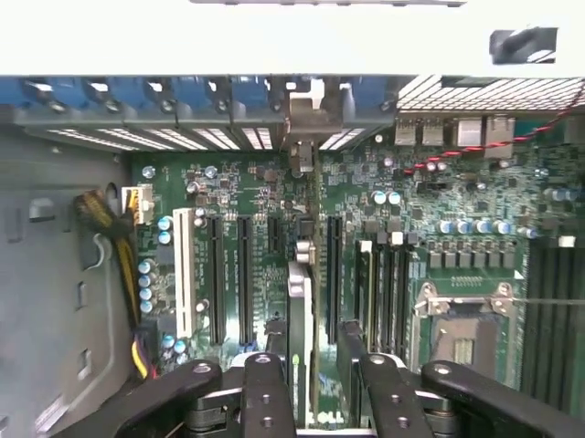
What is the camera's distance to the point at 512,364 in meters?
0.26

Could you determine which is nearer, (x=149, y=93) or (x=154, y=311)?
(x=149, y=93)

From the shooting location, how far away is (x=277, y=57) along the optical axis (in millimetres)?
93

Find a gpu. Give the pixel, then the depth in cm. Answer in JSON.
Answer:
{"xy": [300, 310], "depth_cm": 17.5}

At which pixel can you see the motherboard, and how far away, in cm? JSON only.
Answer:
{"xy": [457, 209], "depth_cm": 25.0}

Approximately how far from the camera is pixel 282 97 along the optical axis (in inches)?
5.26

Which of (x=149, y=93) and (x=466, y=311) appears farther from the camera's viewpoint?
(x=466, y=311)

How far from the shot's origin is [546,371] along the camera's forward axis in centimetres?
26.2

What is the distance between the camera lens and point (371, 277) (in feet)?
0.80

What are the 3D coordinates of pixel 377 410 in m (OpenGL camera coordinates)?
(0.019, -0.042, -0.079)

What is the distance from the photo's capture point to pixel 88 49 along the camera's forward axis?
0.09 metres

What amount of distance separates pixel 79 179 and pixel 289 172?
0.409ft

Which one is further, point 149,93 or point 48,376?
point 48,376

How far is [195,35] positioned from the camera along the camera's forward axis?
0.09 meters

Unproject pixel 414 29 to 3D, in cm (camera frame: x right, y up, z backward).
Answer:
(3.2, 5.1, -9.4)

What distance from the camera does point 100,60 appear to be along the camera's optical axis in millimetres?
92

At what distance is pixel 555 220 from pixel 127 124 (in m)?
0.28

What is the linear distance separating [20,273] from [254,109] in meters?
0.12

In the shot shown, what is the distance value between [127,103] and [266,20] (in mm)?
62
